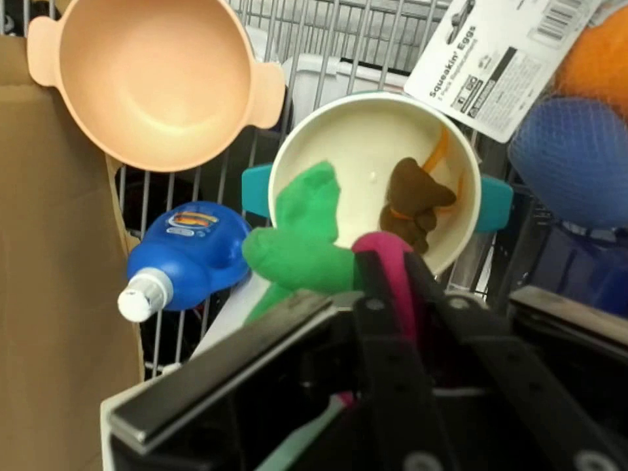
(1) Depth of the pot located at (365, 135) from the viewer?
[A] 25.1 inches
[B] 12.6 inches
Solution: B
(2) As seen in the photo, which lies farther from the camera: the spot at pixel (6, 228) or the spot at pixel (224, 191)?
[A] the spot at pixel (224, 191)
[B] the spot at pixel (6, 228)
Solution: A
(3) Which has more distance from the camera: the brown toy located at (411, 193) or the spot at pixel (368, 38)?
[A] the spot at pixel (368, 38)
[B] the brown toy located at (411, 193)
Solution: A
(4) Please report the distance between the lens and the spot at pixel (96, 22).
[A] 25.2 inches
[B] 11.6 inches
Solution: B
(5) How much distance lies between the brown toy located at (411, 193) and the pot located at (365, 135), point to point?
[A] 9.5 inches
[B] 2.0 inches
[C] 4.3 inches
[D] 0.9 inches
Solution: B
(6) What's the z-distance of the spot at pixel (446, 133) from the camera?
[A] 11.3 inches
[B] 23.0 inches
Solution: A
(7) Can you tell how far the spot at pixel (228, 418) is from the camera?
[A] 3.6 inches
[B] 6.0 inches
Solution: A
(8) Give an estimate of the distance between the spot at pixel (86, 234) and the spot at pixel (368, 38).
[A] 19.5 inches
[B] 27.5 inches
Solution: B
